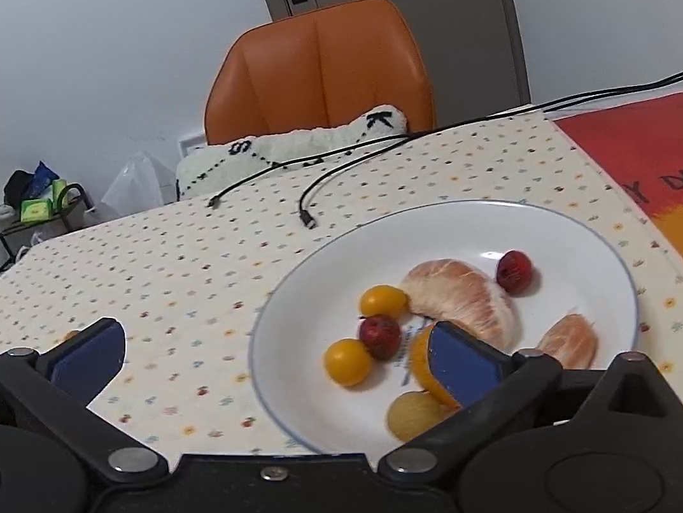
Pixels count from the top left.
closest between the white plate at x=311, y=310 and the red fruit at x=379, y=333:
The red fruit.
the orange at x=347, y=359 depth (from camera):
24 centimetres.
